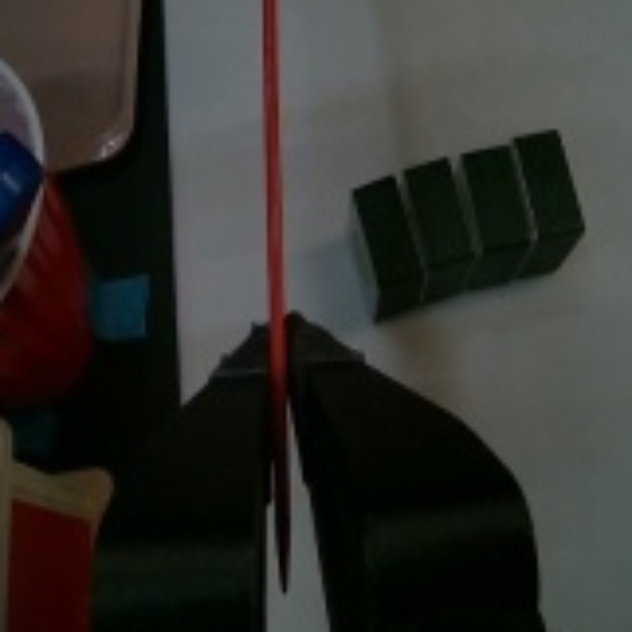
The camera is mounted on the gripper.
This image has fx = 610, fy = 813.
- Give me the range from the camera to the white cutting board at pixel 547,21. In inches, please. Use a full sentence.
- From the lens, the white cutting board at pixel 547,21 is about 11.6 inches away.
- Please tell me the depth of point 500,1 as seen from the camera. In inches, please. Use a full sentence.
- In this image, the depth of point 500,1 is roughly 11.8 inches.
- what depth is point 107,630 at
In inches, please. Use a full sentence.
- By my estimate, point 107,630 is 2.8 inches from the camera.
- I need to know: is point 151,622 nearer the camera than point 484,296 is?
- Yes.
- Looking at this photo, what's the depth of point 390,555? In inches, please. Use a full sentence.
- The camera is separated from point 390,555 by 2.9 inches.
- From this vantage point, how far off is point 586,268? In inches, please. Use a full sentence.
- The picture puts point 586,268 at a depth of 10.3 inches.
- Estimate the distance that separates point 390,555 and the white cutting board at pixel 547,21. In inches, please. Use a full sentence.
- The actual distance between point 390,555 and the white cutting board at pixel 547,21 is close to 10.8 inches.
